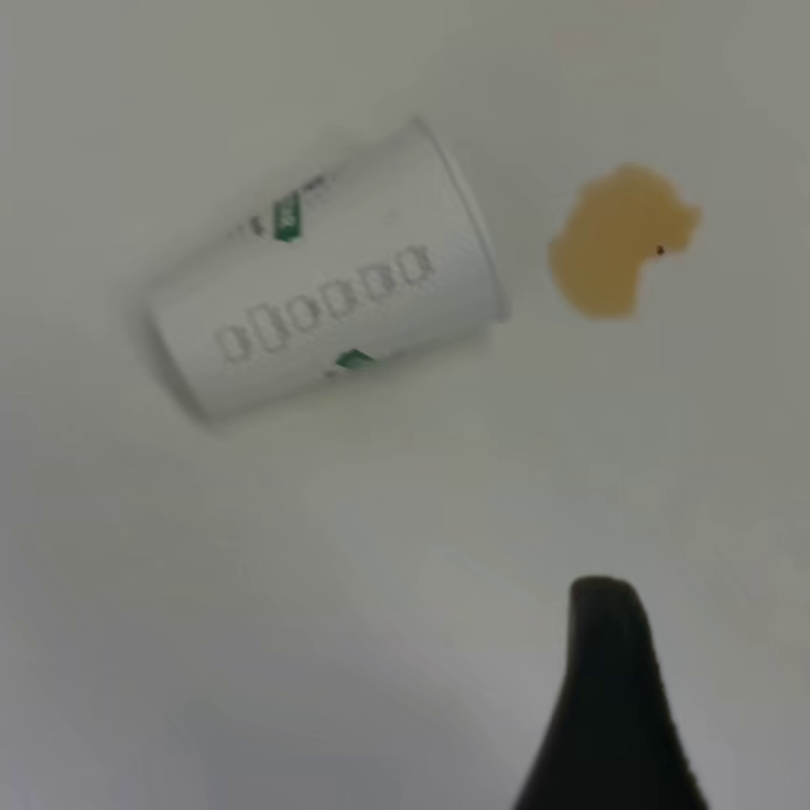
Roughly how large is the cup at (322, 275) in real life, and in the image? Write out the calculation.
Real span: about 12.3 cm
Opposite edges: (161, 342), (478, 212)
Apparent span = sqrt((478 - 161)^2 + (342 - 212)^2) = 343 px
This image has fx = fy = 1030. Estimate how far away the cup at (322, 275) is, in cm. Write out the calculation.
Distance = focal length * real span / apparent span = 1030 * 12.3 / 343 = 36.9 cm
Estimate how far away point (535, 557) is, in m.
0.42
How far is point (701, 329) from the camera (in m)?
0.46
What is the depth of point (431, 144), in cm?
37.2
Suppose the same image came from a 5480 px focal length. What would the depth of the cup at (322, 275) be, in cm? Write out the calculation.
Distance = focal length * real span / apparent span = 5480 * 12.3 / 343 = 196.5 cm
